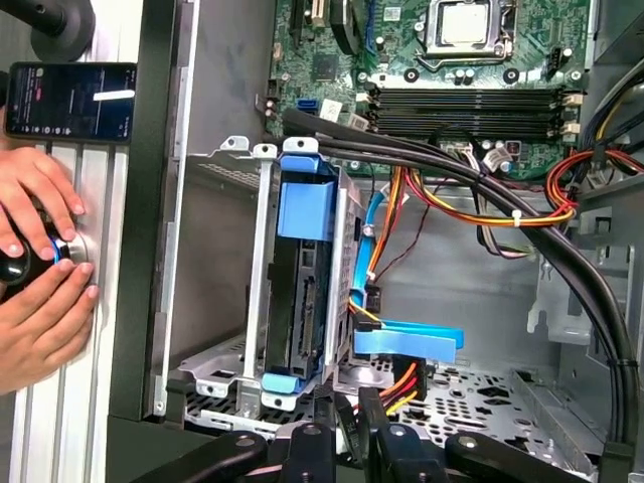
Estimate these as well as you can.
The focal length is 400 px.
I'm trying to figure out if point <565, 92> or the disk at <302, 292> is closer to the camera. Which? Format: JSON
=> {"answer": "disk at <302, 292>"}
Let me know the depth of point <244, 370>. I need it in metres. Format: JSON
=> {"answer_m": 0.199}
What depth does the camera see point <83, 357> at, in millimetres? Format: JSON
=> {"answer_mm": 403}
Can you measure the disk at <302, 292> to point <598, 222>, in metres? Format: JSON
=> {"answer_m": 0.201}
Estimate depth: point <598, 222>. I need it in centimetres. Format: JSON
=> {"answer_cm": 25.5}
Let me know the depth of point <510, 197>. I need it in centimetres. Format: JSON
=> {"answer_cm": 23.4}
